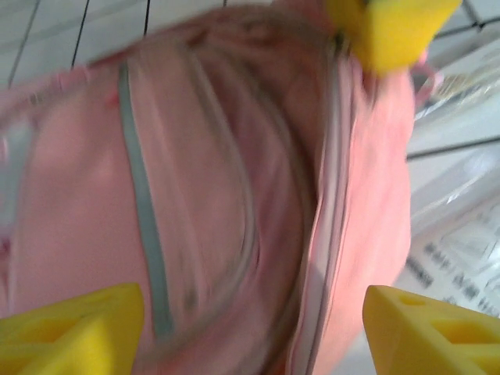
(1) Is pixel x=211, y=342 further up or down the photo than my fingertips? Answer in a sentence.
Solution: In the photo, pixel x=211, y=342 appears further down.
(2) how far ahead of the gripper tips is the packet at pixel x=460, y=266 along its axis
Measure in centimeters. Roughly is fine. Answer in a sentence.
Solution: Ignoring sideways offset, the packet at pixel x=460, y=266 is ahead of the fingertips along the approach axis by 6 centimeters.
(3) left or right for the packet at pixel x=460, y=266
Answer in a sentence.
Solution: Relative to my fingers, the packet at pixel x=460, y=266 is on my right.
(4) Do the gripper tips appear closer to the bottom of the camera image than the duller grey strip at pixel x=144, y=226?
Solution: Yes.
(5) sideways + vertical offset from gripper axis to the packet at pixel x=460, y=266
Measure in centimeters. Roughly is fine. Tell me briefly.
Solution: The gripper should go 11 centimeters right and 4 centimeters down.
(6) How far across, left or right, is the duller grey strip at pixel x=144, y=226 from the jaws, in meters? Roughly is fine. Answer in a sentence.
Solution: In the left-right direction, the duller grey strip at pixel x=144, y=226 is displaced from the claw by 0.06 meters left.
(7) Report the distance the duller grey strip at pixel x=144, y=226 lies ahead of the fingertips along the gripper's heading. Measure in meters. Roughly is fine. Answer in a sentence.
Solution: Counting only the direction the gripper points, the duller grey strip at pixel x=144, y=226 is ahead of the jaw tips by 0.08 meters.
